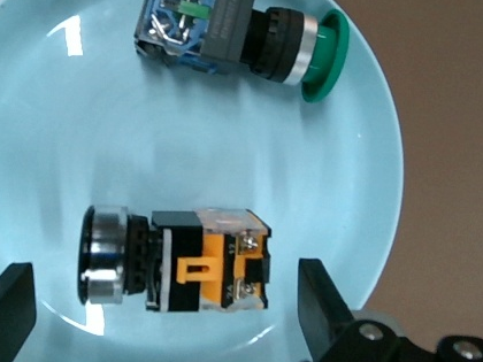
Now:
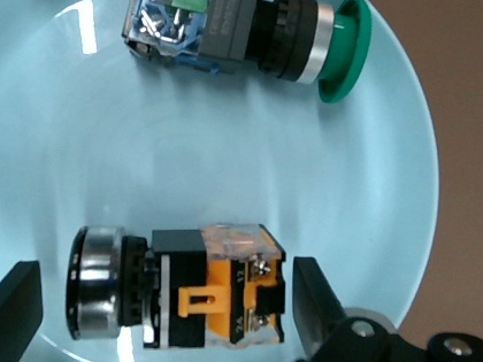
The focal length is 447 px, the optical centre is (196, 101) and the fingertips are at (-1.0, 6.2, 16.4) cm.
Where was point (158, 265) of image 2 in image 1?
[161, 237]
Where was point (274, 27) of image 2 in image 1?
[266, 34]
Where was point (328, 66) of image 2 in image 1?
[311, 70]
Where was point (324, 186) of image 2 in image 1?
[304, 177]
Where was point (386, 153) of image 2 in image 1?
[359, 149]
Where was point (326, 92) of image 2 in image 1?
[308, 93]
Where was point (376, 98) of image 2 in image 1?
[351, 100]
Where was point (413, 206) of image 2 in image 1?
[381, 197]
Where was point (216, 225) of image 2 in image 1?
[208, 209]
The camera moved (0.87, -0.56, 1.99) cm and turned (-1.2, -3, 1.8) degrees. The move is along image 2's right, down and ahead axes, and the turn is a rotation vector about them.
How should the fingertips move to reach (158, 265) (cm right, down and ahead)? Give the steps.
Same point in image 1: (161, 237)
Lens distortion: small
Corrected for the turn = (161, 237) rotated by (1.2, 3, -1.8) degrees = (189, 227)
Disparity in y = 227 - 265 = -38 px
Pixels from centre = 227 - 101 = 126 px
Depth = (focal length * move down - pixels from centre * move ahead) / disparity = (447 * (-0.56) - 126 * 1.99) / (-38) = (-250.32 - 250.74) / (-38) = -501.06 / (-38) = 13.2 cm
Right of the camera = (x - centre x) * depth / focal length = (158 - 196) * 13.2 / 447 = -1.1 cm
Down from the camera = (y - centre y) * depth / focal length = (265 - 101) * 13.2 / 447 = 4.8 cm
From the fingertips = (right, down, depth) - fingertips = (-1.1, 4.8, 13.2) - (-1.0, 6.2, 16.4) = (-0.1, -1.4, -3.2) cm
Between the fingers? maybe
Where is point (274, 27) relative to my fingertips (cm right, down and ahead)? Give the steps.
Same point in image 1: (266, 34)
Lens distortion: small
Corrected for the turn = (266, 34) rotated by (1.2, 3, -1.8) degrees = (288, 21)
Disparity in x = 288 - 274 = 14 px
Pixels from centre = 288 - 196 = 92 px
Depth = (focal length * move right - pixels from centre * move ahead) / disparity = (447 * 0.87 - 92 * 1.99) / 14 = (388.89 - 183.08) / 14 = 205.81 / 14 = 14.7 cm
Right of the camera = (x - centre x) * depth / focal length = (274 - 196) * 14.7 / 447 = 2.6 cm
Down from the camera = (y - centre y) * depth / focal length = (27 - 101) * 14.7 / 447 = -2.4 cm
From the fingertips = (right, down, depth) - fingertips = (2.6, -2.4, 14.7) - (-1.0, 6.2, 16.4) = (3.6, -8.6, -1.7) cm
Between the fingers? no
